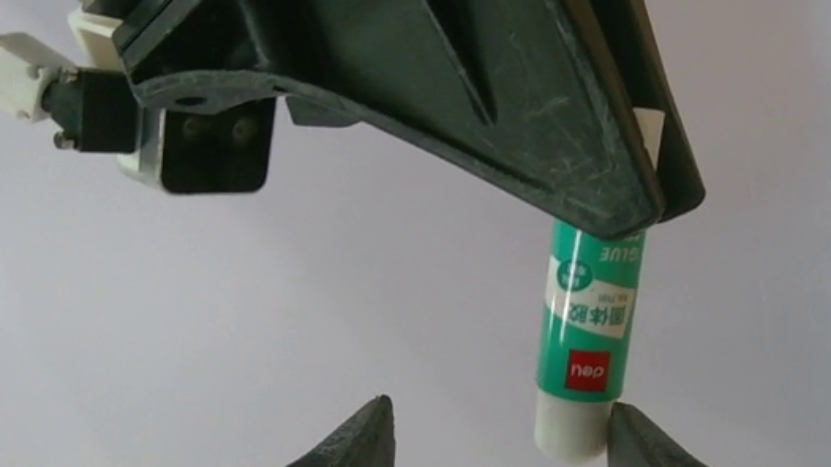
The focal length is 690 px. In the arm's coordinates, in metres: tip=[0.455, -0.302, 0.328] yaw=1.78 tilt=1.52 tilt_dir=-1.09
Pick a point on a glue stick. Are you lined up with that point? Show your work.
Glue stick: at (593, 264)
Spot straight below the gripper: (545, 411)
Gap right in the picture ≈ -0.022 m (measured parallel to the ground, though from here the point appears right of the landing spot)
Gap up in the picture ≈ 0.025 m
Picture right, in the arm's axes = (cos(yaw), sin(yaw)) = (cos(1.78), sin(1.78)) = (-0.208, 0.978)
Picture up, in the arm's axes = (-sin(yaw), cos(yaw)) = (-0.978, -0.208)
Move = gap right * picture right + gap up * picture up = -0.022 * (-0.208, 0.978) + 0.025 * (-0.978, -0.208) = (-0.020, -0.027) m
New position = tip + move = (0.455, -0.302) + (-0.020, -0.027) = (0.435, -0.329) m
Distance to move = sqrt((-0.020)^2 + (-0.027)^2) = 0.034 m
Lined up (within 0.02 m)? 0.034 >= 0.02, so no
